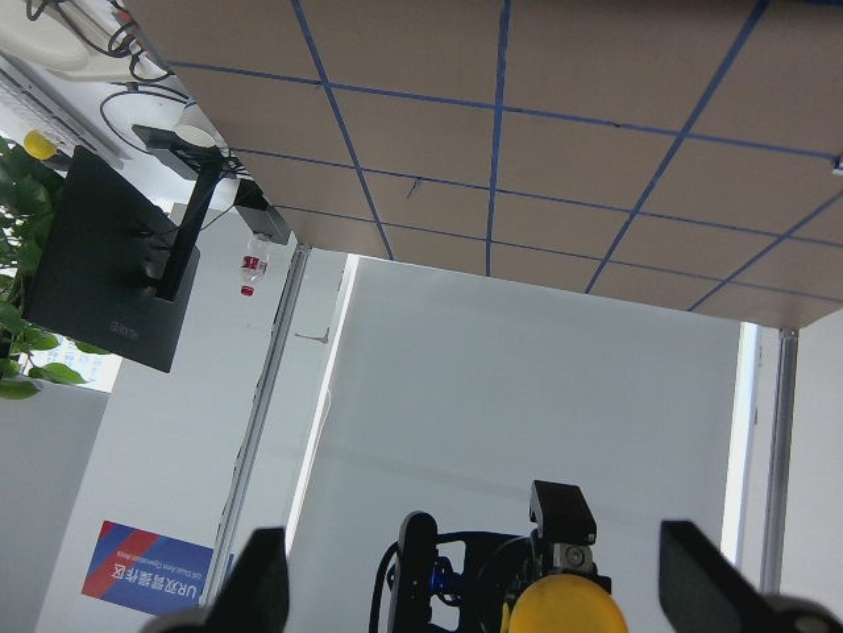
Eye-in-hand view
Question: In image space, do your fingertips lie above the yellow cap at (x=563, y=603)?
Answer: Yes.

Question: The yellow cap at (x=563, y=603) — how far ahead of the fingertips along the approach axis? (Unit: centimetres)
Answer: 10.0 centimetres more.

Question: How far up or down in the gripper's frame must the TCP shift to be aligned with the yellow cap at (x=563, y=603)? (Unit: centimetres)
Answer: Move 7.9 centimetres down.

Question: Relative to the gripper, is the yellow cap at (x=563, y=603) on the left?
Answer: no

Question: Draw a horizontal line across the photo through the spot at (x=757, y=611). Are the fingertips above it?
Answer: Yes.

